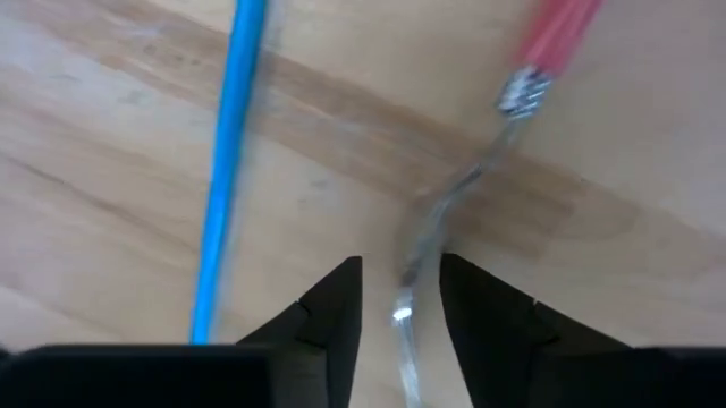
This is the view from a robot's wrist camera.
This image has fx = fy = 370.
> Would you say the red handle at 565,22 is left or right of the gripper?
Should be right.
